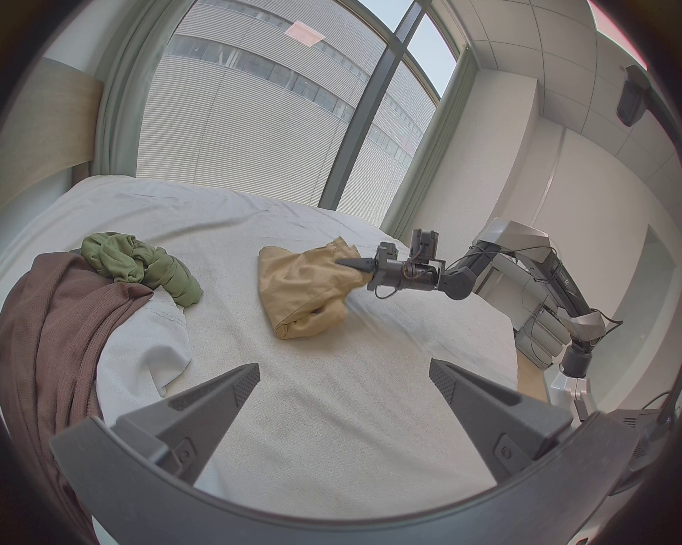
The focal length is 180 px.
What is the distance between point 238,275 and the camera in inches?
13.12

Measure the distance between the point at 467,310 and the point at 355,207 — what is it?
4.279 ft

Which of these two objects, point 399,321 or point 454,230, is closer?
point 399,321

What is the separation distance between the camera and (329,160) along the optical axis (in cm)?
133.2

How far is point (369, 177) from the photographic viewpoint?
1.544 m

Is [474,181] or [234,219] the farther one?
[474,181]

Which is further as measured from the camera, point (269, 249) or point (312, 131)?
point (312, 131)

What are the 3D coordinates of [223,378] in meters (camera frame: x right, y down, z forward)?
(-0.053, 0.048, 0.067)

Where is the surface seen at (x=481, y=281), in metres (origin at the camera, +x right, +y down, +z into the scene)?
(1.820, 0.112, 2.025)

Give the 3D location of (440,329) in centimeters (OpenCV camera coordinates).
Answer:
(27.1, 15.4, 45.1)

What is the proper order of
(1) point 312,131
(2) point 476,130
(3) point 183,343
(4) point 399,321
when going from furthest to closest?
1. (2) point 476,130
2. (1) point 312,131
3. (4) point 399,321
4. (3) point 183,343

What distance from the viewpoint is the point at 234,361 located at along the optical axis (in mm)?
197

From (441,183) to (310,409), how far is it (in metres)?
2.325

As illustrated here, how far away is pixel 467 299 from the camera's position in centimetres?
77.9

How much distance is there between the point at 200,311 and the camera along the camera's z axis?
0.759 ft

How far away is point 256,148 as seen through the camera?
37.85 inches

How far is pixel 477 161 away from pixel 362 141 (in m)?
1.355

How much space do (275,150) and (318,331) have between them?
1.254 metres

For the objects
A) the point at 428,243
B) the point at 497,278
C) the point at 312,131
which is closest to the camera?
the point at 428,243

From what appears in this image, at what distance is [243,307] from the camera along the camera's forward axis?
10.87 inches

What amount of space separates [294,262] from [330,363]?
212 mm

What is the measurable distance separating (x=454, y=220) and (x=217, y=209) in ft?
6.831

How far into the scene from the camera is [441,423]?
21.0 centimetres
